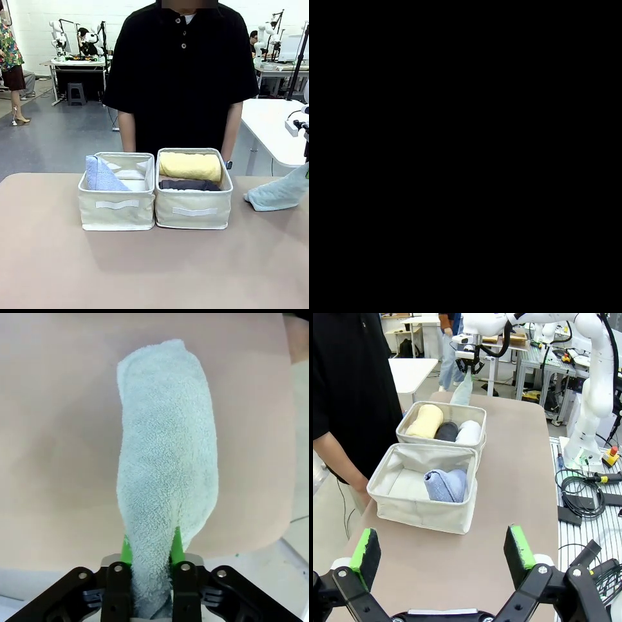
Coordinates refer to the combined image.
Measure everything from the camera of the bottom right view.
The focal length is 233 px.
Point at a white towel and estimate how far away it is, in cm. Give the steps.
Location: (468, 432)
Edges: (460, 430), (480, 436)
Size in pixels = √((480 − 460)² + (436 − 430)²) = 21 px
Real size ≈ 7.3 cm
Depth = focal length × real size / size in pixels = 233 × 7.3 / 21 = 81.0 cm
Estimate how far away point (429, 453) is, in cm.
72.4
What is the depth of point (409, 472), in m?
0.80
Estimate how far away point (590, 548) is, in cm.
69.0
